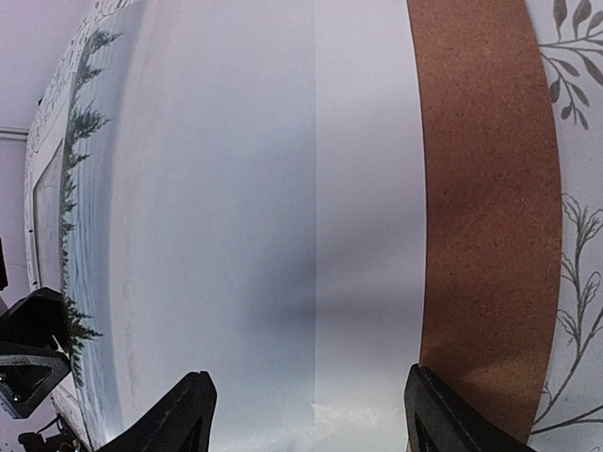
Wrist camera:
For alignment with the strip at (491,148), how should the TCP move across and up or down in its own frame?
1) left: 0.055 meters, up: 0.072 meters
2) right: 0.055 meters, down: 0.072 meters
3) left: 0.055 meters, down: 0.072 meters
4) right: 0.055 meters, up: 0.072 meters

4)

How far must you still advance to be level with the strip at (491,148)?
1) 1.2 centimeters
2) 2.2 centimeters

2)

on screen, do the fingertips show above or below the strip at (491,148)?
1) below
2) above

1)

